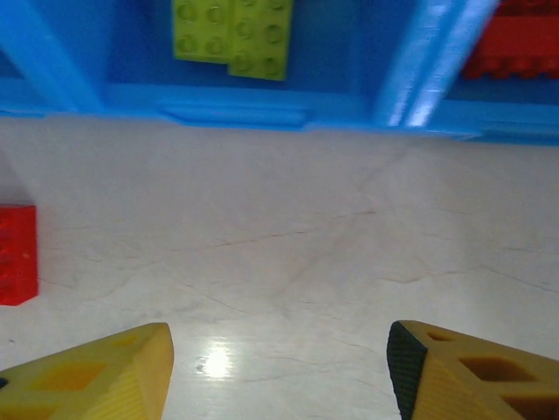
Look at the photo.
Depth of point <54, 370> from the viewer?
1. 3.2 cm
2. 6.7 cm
2. 6.7 cm
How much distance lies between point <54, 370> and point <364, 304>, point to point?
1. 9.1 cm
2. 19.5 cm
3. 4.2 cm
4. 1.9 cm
2. 19.5 cm
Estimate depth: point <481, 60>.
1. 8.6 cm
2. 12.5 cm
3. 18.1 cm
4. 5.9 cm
3. 18.1 cm
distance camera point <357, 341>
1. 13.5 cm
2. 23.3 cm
2. 23.3 cm
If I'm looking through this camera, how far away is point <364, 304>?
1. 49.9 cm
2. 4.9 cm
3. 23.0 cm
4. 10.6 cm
3. 23.0 cm
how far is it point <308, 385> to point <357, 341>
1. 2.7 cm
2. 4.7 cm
2. 4.7 cm
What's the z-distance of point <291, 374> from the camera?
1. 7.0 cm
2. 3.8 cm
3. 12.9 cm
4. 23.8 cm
4. 23.8 cm
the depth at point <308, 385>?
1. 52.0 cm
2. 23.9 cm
2. 23.9 cm
